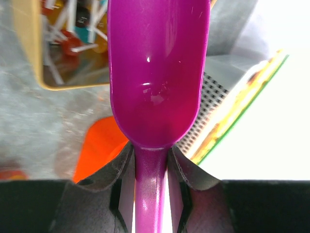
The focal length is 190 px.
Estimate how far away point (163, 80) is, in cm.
12.3
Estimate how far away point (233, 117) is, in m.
0.400
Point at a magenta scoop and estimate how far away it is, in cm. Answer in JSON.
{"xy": [157, 72], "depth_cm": 12.2}
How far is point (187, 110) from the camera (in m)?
0.122
